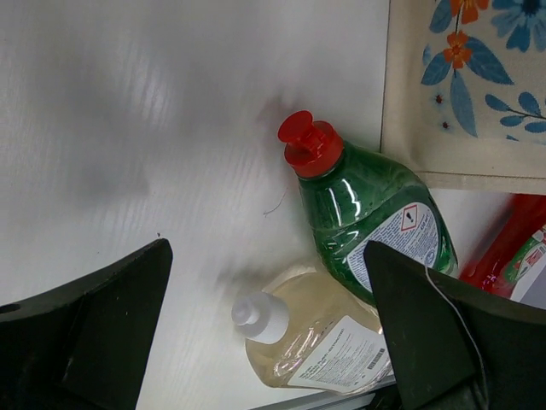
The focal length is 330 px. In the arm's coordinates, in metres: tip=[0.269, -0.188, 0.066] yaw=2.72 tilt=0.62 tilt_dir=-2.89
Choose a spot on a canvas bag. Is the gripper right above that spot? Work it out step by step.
Canvas bag: pixel (465, 110)
Going straight down, the gripper lands at: (222, 198)
Gap right in the picture ≈ 0.122 m
Gap up in the picture ≈ 0.051 m
Picture right, in the arm's axes = (cos(yaw), sin(yaw)) = (cos(2.72), sin(2.72)) = (-0.912, 0.409)
Picture up, in the arm's axes = (-sin(yaw), cos(yaw)) = (-0.409, -0.912)
Move = gap right · picture right + gap up · picture up = 0.122 · (-0.912, 0.409) + 0.051 · (-0.409, -0.912) = (-0.132, 0.003) m
Target = tip + move = (0.269, -0.188) + (-0.132, 0.003) = (0.137, -0.185) m
Distance to move = √((-0.132)² + 0.003²) = 0.132 m
Lined up (within 0.02 m)? 0.132 ≥ 0.02, so no
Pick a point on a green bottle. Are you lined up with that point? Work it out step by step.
Green bottle: pixel (361, 196)
Going straight down, the gripper lands at: (222, 198)
Gap right in the picture ≈ 0.068 m
Gap up in the picture ≈ 0.004 m
Picture right, in the arm's axes = (cos(yaw), sin(yaw)) = (cos(2.72), sin(2.72)) = (-0.912, 0.409)
Picture up, in the arm's axes = (-sin(yaw), cos(yaw)) = (-0.409, -0.912)
Move = gap right · picture right + gap up · picture up = 0.068 · (-0.912, 0.409) + 0.004 · (-0.409, -0.912) = (-0.064, 0.024) m
Target = tip + move = (0.269, -0.188) + (-0.064, 0.024) = (0.205, -0.164) m
Distance to move = √((-0.064)² + 0.024²) = 0.068 m
Lined up (within 0.02 m)? 0.068 ≥ 0.02, so no
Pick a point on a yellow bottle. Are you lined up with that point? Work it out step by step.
Yellow bottle: pixel (316, 337)
Going straight down, the gripper lands at: (222, 198)
Gap right in the picture ≈ 0.044 m
Gap up in the picture ≈ -0.095 m
Picture right, in the arm's axes = (cos(yaw), sin(yaw)) = (cos(2.72), sin(2.72)) = (-0.912, 0.409)
Picture up, in the arm's axes = (-sin(yaw), cos(yaw)) = (-0.409, -0.912)
Move = gap right · picture right + gap up · picture up = 0.044 · (-0.912, 0.409) + (-0.095) · (-0.409, -0.912) = (-0.001, 0.105) m
Target = tip + move = (0.269, -0.188) + (-0.001, 0.105) = (0.268, -0.083) m
Distance to move = √((-0.001)² + 0.105²) = 0.105 m
Lined up (within 0.02 m)? 0.105 ≥ 0.02, so no
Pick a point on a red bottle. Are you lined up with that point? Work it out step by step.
Red bottle: pixel (518, 247)
Going straight down, the gripper lands at: (222, 198)
Gap right in the picture ≈ 0.324 m
Gap up in the picture ≈ -0.117 m
Picture right, in the arm's axes = (cos(yaw), sin(yaw)) = (cos(2.72), sin(2.72)) = (-0.912, 0.409)
Picture up, in the arm's axes = (-sin(yaw), cos(yaw)) = (-0.409, -0.912)
Move = gap right · picture right + gap up · picture up = 0.324 · (-0.912, 0.409) + (-0.117) · (-0.409, -0.912) = (-0.248, 0.239) m
Target = tip + move = (0.269, -0.188) + (-0.248, 0.239) = (0.021, 0.051) m
Distance to move = √((-0.248)² + 0.239²) = 0.344 m
Lined up (within 0.02 m)? 0.344 ≥ 0.02, so no
